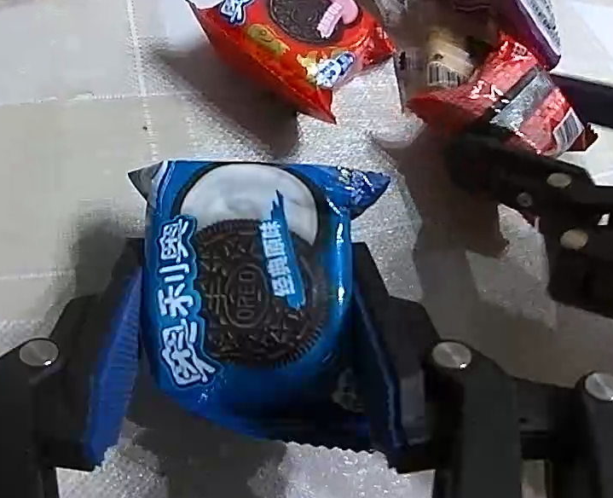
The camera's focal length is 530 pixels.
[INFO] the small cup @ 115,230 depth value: small cup not visible
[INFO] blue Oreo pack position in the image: 249,292
